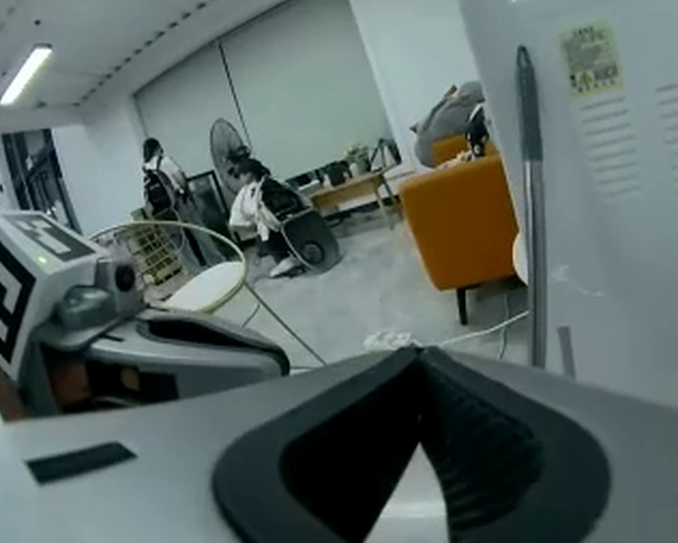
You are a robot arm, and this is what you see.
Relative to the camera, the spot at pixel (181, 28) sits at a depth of 3190 millimetres.
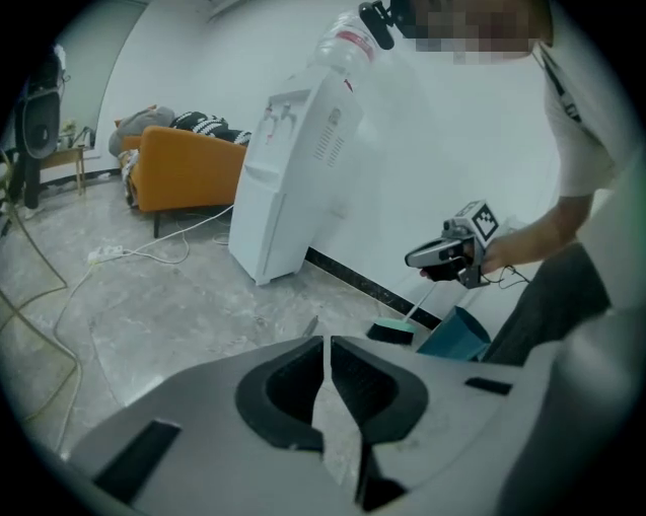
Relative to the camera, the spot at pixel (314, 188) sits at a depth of 565 millimetres.
